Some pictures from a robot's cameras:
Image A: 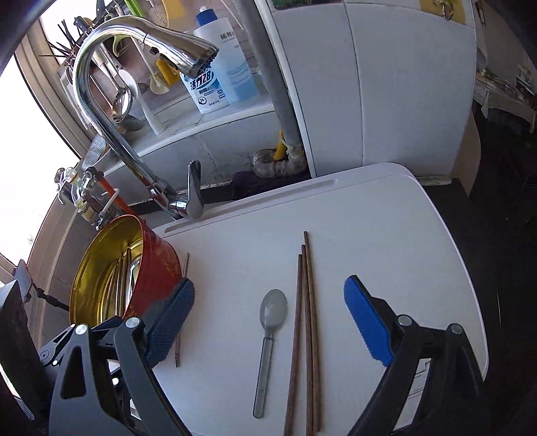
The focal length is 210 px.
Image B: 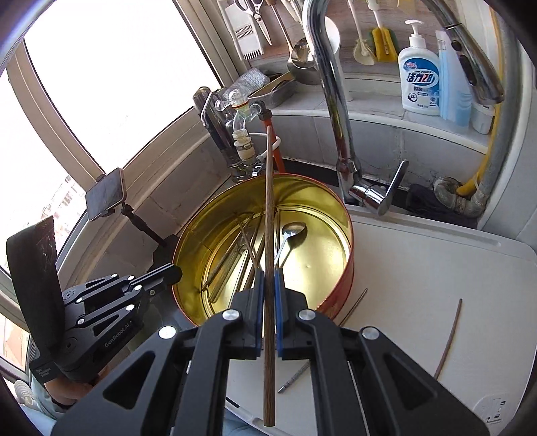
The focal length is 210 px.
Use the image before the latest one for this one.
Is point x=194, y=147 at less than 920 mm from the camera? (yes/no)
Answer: Yes.
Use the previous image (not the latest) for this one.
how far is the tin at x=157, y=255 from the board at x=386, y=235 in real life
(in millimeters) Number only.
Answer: 313
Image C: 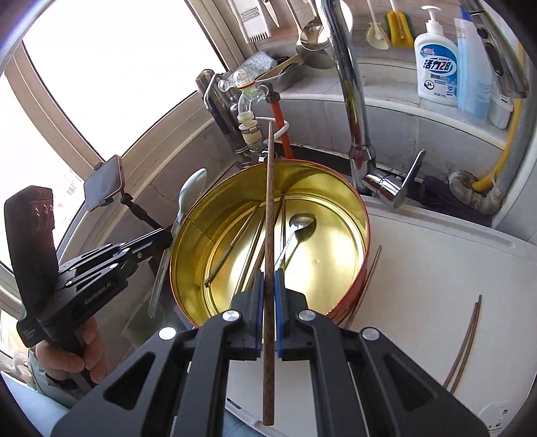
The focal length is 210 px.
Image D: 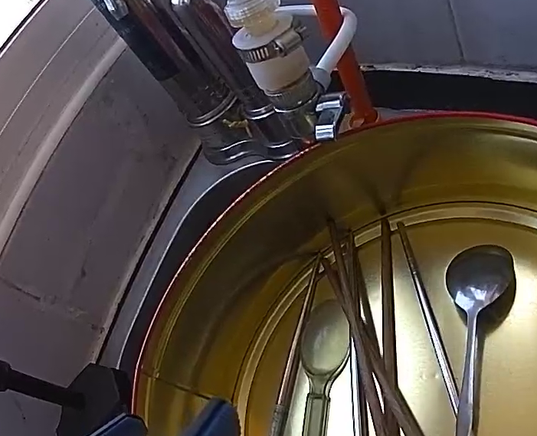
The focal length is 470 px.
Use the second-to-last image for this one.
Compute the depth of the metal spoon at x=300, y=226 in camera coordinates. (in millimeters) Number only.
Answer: 308
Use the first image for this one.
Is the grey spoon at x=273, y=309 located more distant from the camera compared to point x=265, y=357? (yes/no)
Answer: Yes.
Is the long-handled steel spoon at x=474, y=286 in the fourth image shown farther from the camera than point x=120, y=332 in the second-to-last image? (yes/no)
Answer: No.
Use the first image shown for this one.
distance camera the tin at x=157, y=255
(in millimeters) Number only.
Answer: 262
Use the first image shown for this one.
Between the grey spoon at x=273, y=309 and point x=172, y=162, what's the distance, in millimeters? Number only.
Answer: 400
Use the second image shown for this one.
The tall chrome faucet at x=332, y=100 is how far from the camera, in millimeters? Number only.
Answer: 231
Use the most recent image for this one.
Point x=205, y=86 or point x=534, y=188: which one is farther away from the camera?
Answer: point x=205, y=86
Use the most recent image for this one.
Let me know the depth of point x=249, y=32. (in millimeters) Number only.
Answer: 206
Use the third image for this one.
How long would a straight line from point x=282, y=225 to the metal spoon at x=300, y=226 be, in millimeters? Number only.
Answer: 42
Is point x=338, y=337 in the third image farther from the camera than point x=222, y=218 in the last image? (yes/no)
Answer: No.
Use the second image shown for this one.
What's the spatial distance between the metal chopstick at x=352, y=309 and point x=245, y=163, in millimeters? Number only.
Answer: 282
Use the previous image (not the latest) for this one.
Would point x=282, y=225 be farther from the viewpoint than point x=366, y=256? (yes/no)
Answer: Yes.
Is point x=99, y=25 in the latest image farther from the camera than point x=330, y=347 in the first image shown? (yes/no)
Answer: Yes.
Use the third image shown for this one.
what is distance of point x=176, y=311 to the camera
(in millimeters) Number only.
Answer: 390
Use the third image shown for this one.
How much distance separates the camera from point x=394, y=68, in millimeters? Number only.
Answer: 289
